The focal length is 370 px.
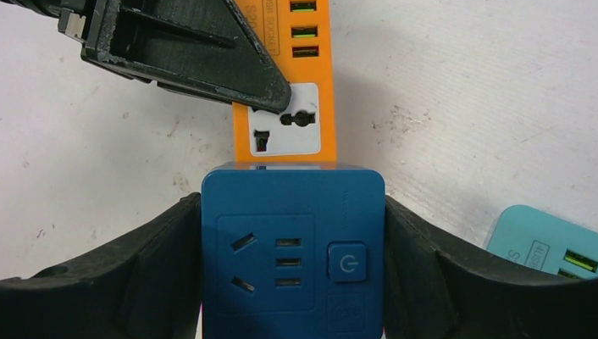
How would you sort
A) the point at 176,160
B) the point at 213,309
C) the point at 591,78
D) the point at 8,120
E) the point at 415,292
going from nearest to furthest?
the point at 415,292 < the point at 213,309 < the point at 591,78 < the point at 176,160 < the point at 8,120

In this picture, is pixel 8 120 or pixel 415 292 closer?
pixel 415 292

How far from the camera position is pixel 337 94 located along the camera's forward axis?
0.27 m

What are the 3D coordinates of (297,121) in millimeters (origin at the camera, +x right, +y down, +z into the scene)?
(0, -23, 176)

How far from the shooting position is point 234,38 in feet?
0.54

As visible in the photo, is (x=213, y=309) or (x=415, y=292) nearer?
(x=415, y=292)

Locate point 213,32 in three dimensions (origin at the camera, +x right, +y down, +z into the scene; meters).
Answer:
(-0.039, -0.062, 0.163)

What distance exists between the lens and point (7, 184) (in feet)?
1.22

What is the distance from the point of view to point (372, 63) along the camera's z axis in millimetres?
264

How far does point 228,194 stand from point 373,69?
7.28 inches

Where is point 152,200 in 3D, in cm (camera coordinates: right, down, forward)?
(-11.9, 2.5, 29.8)

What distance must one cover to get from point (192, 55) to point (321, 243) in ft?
0.34

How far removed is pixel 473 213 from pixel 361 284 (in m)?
0.12

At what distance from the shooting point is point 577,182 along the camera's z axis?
0.20 metres

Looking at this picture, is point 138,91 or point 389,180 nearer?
point 389,180

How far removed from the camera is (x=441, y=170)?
22.6 centimetres

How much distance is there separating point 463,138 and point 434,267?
0.17 metres

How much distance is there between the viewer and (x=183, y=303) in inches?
4.31

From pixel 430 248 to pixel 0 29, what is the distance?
60.4cm

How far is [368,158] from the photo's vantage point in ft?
0.80

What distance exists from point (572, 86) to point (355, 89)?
13.1cm

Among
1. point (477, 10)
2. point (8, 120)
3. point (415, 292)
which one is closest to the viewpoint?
point (415, 292)

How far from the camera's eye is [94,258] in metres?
0.08
